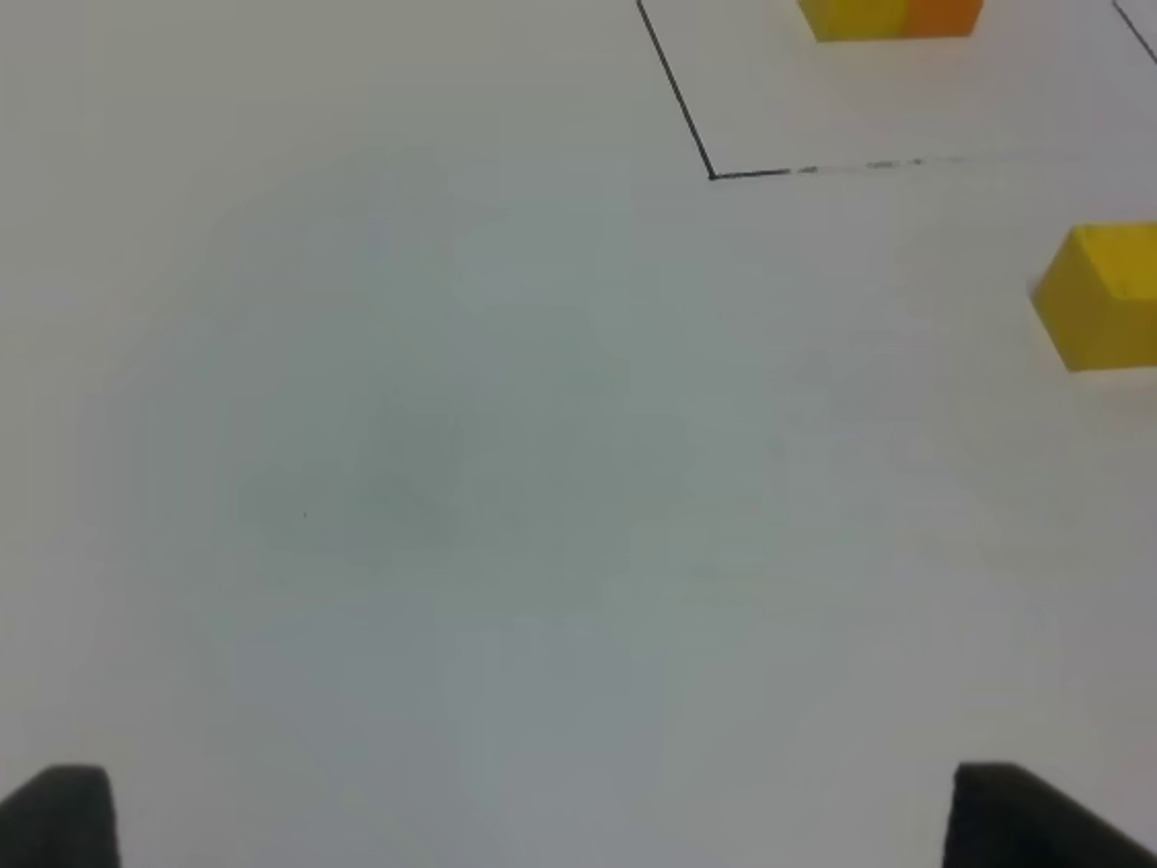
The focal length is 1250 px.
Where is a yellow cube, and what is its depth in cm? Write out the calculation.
Pixel: (1096, 299)
Edges: (1095, 227), (1095, 369)
Size in the image = 369 - 227 = 142 px
Actual size: about 5.0 cm
Depth = focal length * actual size / size in the image = 1250 * 5.0 / 142 = 44.0 cm
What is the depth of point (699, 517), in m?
0.41
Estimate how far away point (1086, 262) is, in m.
0.44
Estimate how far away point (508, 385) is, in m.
0.44
